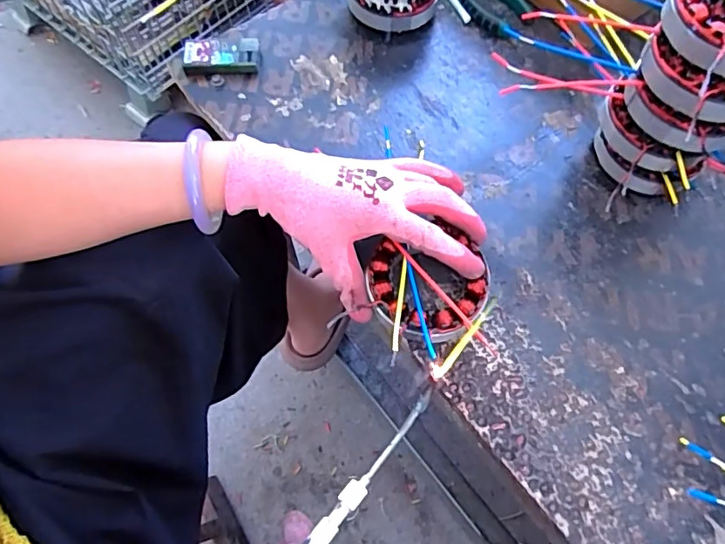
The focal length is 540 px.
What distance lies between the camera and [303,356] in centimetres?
76.7

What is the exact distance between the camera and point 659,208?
0.436 meters

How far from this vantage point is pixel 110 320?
0.394 meters

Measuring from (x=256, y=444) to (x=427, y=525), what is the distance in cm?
30.4

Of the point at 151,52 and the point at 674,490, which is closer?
the point at 674,490

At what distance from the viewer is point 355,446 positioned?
0.897m

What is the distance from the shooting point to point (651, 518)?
1.112 ft

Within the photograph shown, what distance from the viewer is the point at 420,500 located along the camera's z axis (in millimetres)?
858

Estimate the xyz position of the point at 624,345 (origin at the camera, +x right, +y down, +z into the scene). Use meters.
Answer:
(0.191, 0.054, 0.387)

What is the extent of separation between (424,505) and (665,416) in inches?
22.35

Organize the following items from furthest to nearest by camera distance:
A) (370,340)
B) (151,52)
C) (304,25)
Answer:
(151,52), (370,340), (304,25)

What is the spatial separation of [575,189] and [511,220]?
2.57 inches

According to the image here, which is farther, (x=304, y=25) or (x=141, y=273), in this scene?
(x=304, y=25)

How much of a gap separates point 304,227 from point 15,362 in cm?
22.3

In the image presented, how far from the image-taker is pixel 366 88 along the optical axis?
0.491 metres

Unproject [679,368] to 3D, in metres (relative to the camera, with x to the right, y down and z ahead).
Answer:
(0.228, 0.069, 0.380)

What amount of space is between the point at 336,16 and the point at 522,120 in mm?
210

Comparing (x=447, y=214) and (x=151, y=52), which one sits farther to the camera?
(x=151, y=52)

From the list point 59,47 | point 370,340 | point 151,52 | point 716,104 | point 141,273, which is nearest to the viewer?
point 716,104

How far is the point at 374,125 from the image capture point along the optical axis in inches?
18.63

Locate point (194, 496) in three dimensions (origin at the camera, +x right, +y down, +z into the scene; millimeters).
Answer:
(-149, 200, 489)

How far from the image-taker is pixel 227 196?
353mm

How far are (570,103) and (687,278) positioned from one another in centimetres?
18.8
